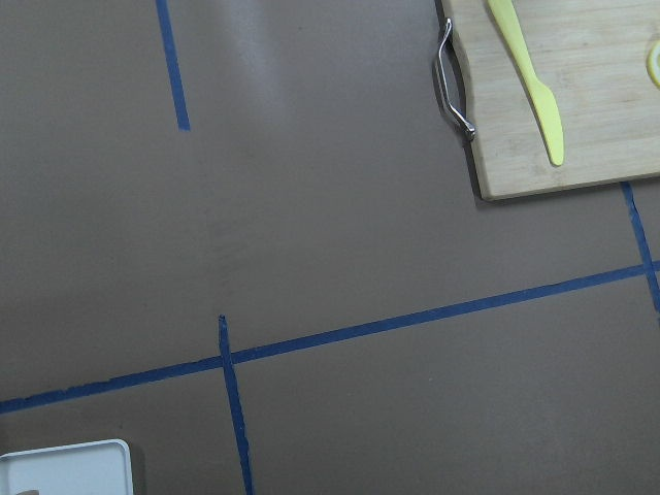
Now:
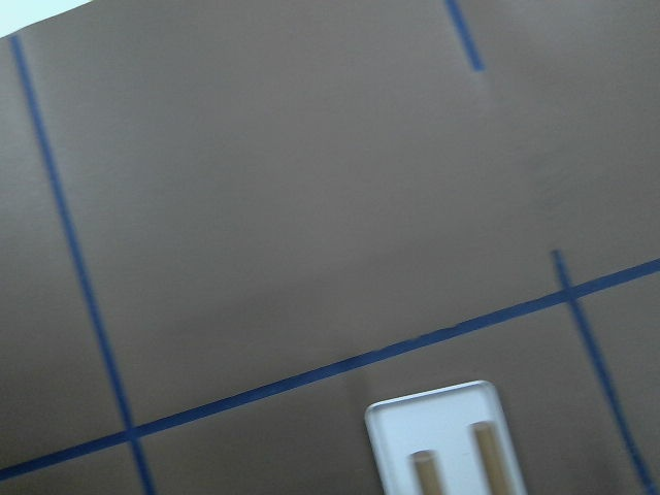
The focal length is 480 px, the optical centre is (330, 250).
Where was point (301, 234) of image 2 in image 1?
out of view
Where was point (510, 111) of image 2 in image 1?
[205, 175]
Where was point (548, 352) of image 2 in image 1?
[195, 416]
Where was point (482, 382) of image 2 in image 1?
[120, 441]
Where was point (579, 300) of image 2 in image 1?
[234, 367]
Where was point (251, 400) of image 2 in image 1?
out of view
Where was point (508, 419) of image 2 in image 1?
[143, 481]
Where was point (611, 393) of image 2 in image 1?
[247, 463]
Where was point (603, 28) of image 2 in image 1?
[306, 114]
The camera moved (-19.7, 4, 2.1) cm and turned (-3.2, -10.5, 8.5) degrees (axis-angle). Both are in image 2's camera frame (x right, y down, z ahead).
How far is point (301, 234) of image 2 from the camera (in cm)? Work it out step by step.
Same point in image 1: out of view, so can't triangulate
Depth ~ 42.5 cm
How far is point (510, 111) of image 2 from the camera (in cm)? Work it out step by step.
Same point in image 1: (205, 175)
Lens distortion: small
Corrected for the turn = (205, 175) rotated by (3.2, 10.5, -8.5) degrees = (283, 163)
Disparity in x = 283 - 510 = -227 px
Pixels from centre = 283 - 330 = -47 px
Depth = (focal length * move right - pixels from centre * move ahead) / disparity = (480 * (-19.7) - (-47) * 2.1) / (-227) = (-9456 - (-98.7)) / (-227) = -9357.3 / (-227) = 41.2 cm
